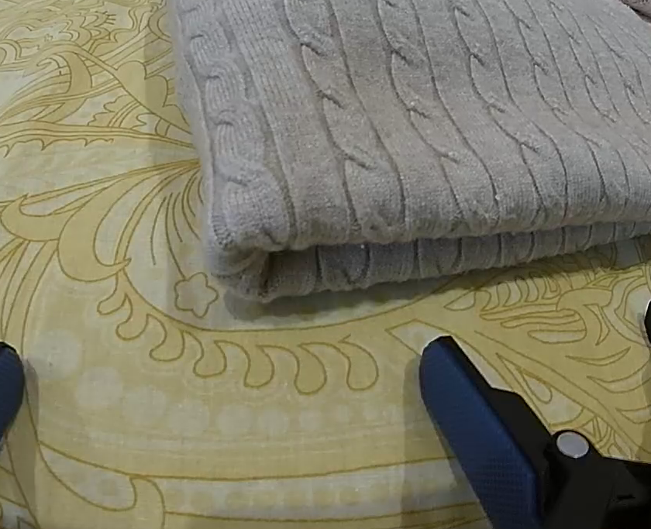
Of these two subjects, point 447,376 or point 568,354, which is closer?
point 447,376

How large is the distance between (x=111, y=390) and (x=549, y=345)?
0.120 metres

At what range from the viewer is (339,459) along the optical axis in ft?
0.332

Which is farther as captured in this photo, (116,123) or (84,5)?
(84,5)

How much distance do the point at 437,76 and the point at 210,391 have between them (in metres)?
0.105

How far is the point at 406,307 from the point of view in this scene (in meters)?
0.130

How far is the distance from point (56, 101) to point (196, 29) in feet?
0.245

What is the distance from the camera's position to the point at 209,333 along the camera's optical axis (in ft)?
0.375

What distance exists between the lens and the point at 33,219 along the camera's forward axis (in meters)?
0.121

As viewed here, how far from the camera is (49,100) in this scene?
0.500 ft

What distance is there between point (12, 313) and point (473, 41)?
0.157 metres

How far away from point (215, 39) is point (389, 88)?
0.049 metres

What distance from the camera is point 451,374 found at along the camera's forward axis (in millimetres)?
103

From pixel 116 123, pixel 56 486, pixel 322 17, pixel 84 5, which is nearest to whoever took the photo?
pixel 56 486

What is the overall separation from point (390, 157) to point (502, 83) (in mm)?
59

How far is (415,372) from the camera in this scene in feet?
0.390

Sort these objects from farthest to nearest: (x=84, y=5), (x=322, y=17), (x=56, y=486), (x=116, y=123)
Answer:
(x=84, y=5), (x=116, y=123), (x=322, y=17), (x=56, y=486)

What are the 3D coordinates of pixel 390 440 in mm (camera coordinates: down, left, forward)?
(41, -16, 106)

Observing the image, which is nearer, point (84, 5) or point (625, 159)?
point (625, 159)

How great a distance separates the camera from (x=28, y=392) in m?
0.094

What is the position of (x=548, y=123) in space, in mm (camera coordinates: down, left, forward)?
(-40, -69, 128)

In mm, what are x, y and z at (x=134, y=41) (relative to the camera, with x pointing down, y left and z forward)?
(-98, 81, 179)

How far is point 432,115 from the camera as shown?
0.123 meters
